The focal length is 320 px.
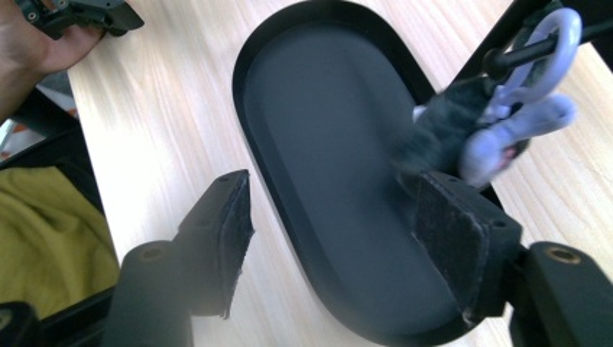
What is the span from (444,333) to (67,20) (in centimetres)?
35.0

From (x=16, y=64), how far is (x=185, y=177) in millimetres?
192

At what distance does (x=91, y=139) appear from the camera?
30.3cm

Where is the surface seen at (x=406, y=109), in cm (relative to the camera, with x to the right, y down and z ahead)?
(9.0, -5.7, 27.9)

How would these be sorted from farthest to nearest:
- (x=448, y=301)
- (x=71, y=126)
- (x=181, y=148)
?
(x=71, y=126)
(x=181, y=148)
(x=448, y=301)

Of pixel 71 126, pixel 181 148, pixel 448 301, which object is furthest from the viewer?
pixel 71 126

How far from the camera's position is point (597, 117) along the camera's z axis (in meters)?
0.269

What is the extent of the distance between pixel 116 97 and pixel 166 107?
0.184 feet

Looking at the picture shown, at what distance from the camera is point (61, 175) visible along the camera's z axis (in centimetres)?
38.0

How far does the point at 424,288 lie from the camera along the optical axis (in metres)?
0.249

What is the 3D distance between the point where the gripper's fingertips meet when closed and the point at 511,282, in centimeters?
6.0

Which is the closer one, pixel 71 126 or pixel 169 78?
pixel 169 78

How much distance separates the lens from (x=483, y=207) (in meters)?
0.076

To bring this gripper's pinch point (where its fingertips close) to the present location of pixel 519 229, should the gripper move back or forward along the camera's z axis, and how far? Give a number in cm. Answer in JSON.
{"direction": "back", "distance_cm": 4.6}

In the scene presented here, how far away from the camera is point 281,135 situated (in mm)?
286

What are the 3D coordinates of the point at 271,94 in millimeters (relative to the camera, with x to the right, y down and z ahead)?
(-33, -74, 295)

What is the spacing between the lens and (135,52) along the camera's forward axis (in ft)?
1.047

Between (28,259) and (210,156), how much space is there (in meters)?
0.219

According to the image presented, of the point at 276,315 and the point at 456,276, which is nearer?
the point at 456,276

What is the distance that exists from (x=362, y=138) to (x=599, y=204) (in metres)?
0.199

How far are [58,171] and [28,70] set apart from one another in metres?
0.132

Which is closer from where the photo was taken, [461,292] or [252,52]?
[461,292]

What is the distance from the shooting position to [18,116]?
1.449 ft

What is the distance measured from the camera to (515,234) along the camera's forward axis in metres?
0.067

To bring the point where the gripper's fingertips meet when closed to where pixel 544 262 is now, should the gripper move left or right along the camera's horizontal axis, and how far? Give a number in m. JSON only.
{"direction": "right", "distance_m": 0.038}

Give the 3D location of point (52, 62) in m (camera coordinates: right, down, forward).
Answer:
(-0.249, -0.108, 0.306)

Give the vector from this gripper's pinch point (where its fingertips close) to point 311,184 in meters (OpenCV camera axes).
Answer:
(-0.004, 0.003, 0.162)
